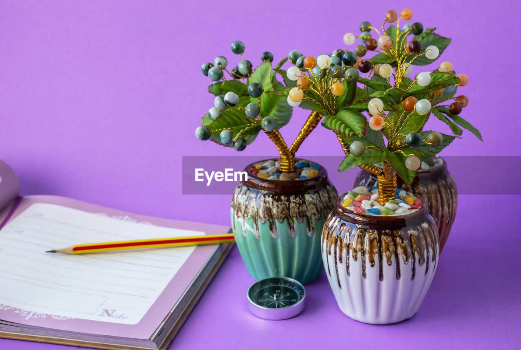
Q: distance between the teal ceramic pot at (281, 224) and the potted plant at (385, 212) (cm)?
8.6 cm
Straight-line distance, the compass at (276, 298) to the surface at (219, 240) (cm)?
10.3 cm
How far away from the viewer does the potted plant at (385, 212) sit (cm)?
53.0 cm
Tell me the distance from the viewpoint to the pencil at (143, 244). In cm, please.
65.7 cm
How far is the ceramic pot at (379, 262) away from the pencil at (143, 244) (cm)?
22.1 cm
